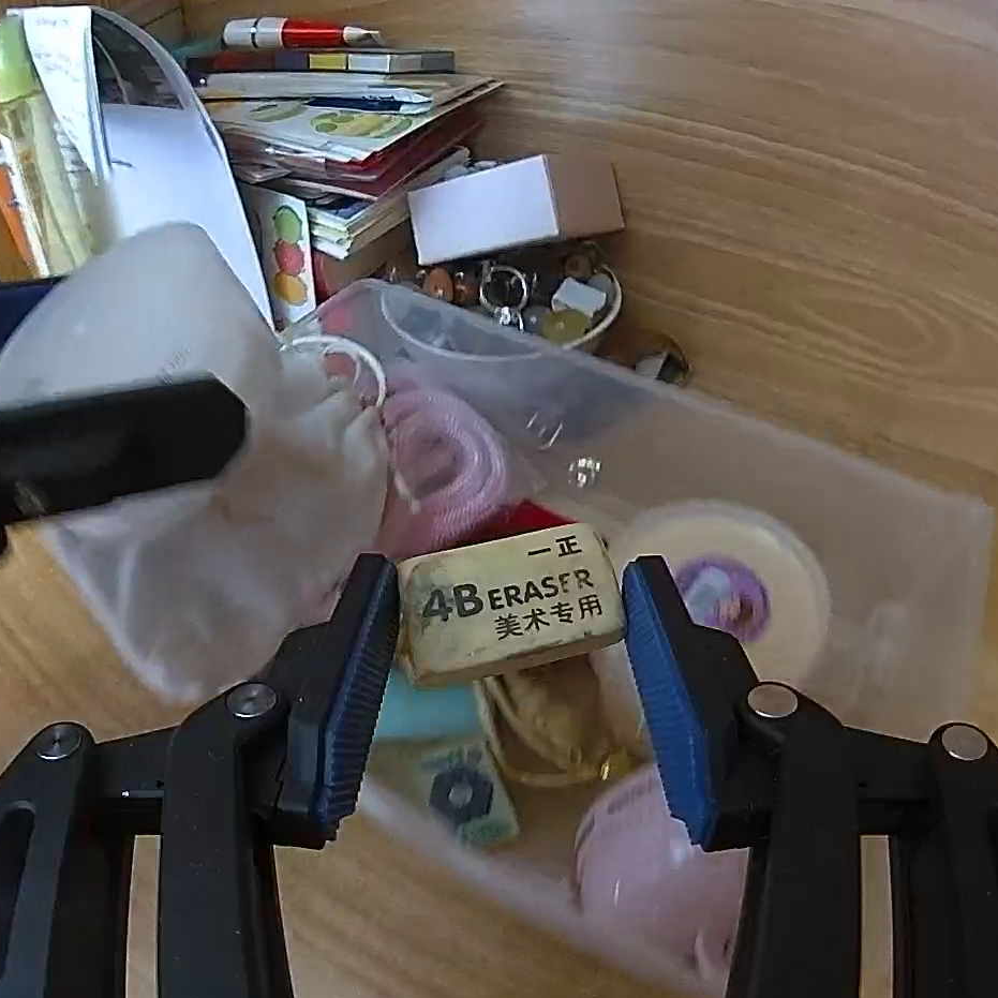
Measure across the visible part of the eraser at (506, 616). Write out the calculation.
Actual size ≈ 2.5 cm
Edge pixels: (489, 541), (518, 670)
Apparent size = √((518 − 489)² + (670 − 541)²) = 132 px
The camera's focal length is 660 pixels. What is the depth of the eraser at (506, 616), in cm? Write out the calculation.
Distance = focal length × actual size ÷ apparent size = 660 × 2.5 ÷ 132 = 12.5 cm
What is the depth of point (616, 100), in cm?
27.8
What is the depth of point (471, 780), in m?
0.175
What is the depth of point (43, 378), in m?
0.107
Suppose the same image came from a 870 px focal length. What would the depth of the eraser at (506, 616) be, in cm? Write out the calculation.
Distance = focal length × actual size ÷ apparent size = 870 × 2.5 ÷ 132 = 16.5 cm
